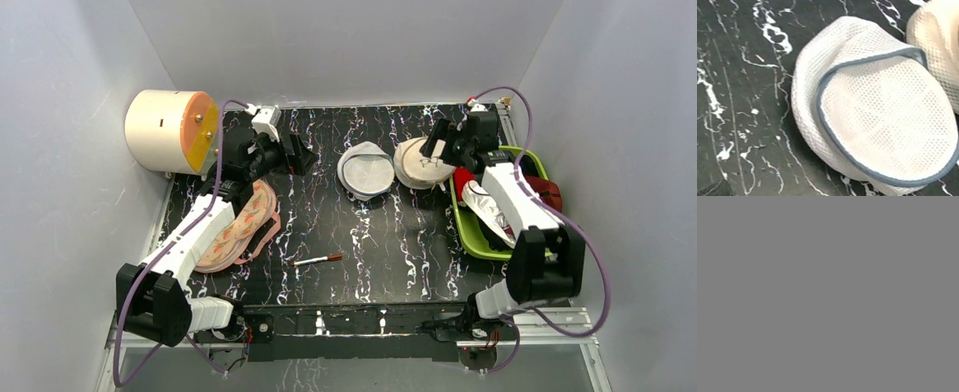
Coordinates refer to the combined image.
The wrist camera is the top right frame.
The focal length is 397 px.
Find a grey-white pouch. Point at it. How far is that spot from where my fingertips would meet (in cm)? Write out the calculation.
Where the fingertips would meet: pixel (847, 195), depth ≈ 14.9 cm
Grey-white pouch: pixel (883, 110), depth ≈ 42.3 cm
Forward = object depth - fingertip depth = 42.3 - 14.9 = 27.4 cm
Right of the fingertips ≈ 3.5 cm
Down from the fingertips ≈ -5.6 cm
Distance = √(forward² + right² + down²) = √(27.4² + 3.5² + (-5.6)²) = 28.2 cm
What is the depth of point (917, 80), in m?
0.44
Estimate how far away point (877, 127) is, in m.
0.41
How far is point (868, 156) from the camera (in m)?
0.38
